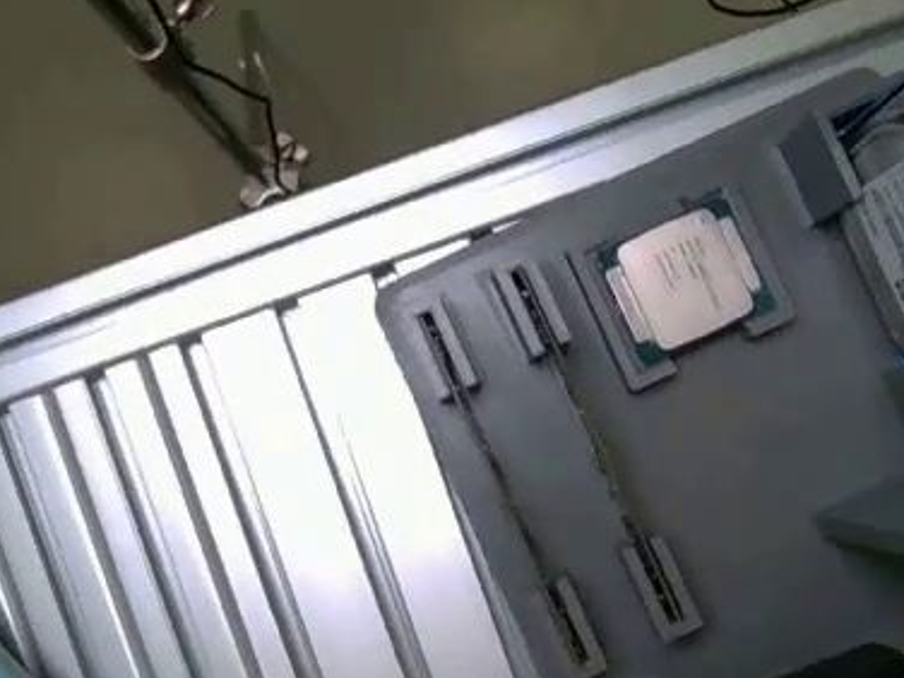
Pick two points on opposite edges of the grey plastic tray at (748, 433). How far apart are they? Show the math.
True size ≈ 16.6 cm
Edges: (479, 540), (895, 357)
Size in the image = √((895 − 479)² + (540 − 357)²) = 454 px
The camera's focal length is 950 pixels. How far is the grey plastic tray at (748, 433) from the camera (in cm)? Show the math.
Distance from the camera = focal length × true size ÷ size in the image = 950 × 16.6 ÷ 454 = 34.7 cm
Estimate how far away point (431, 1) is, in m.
1.198
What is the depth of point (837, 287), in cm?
34.4
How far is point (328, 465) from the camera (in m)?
0.359
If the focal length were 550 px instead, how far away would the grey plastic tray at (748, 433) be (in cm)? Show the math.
Distance from the camera = focal length × true size ÷ size in the image = 550 × 16.6 ÷ 454 = 20.1 cm
